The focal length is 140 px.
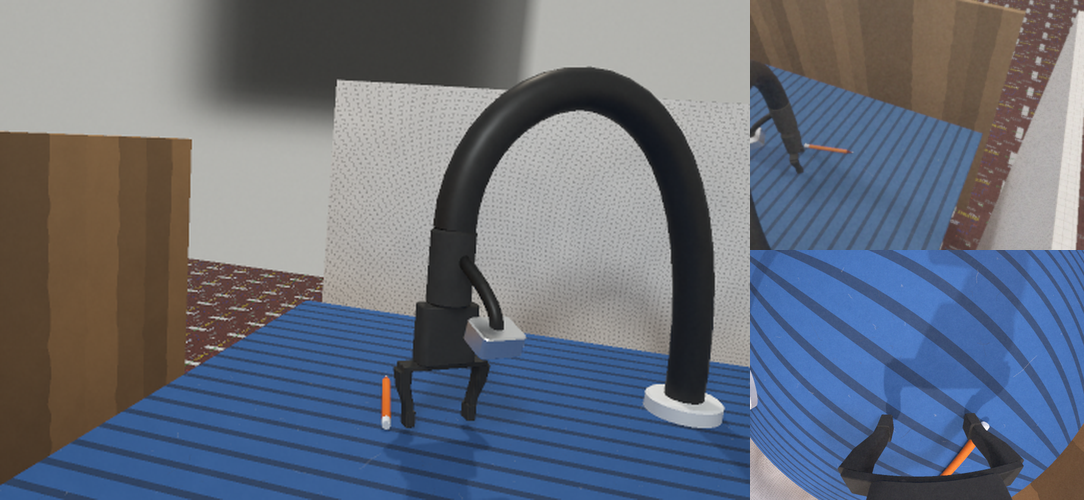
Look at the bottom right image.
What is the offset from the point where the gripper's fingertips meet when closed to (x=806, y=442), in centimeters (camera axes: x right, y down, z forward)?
(-17.5, 5.8, 2.8)

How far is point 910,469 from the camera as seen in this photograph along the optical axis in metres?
0.152

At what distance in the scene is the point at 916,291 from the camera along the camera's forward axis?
101 millimetres

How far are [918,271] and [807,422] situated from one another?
0.684 feet

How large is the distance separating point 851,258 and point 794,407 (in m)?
0.185

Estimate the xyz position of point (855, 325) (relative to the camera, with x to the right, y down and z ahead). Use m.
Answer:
(-0.052, -0.042, 0.109)

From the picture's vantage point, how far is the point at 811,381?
4.86 inches

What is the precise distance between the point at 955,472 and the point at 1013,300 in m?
0.209

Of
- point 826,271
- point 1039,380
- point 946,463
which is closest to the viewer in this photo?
point 826,271

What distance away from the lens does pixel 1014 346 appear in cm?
11.0

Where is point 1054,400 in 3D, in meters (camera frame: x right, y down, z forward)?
(0.183, 0.034, 0.125)

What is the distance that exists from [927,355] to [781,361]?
0.175m

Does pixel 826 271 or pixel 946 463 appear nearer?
pixel 826 271

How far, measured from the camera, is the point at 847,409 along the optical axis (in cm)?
13.0

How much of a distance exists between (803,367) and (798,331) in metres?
0.039

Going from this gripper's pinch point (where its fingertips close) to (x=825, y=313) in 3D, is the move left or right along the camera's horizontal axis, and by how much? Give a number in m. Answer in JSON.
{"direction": "left", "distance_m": 0.096}

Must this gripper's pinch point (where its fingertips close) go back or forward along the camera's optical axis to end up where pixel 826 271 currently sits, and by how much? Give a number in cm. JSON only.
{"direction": "back", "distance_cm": 2.8}

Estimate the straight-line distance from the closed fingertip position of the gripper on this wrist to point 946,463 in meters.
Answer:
0.075

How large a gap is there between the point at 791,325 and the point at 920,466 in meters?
0.223

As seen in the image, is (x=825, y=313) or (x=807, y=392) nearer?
(x=825, y=313)

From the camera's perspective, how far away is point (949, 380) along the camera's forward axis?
0.120 meters

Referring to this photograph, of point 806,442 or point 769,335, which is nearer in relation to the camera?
point 769,335

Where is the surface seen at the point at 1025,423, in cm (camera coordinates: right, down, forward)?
(13.3, 6.1, 13.3)

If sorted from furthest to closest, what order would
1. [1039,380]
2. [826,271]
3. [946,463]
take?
1. [946,463]
2. [1039,380]
3. [826,271]

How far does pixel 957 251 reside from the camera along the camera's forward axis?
89 millimetres

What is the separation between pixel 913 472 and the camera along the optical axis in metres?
0.154

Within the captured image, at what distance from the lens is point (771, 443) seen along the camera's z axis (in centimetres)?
16.6
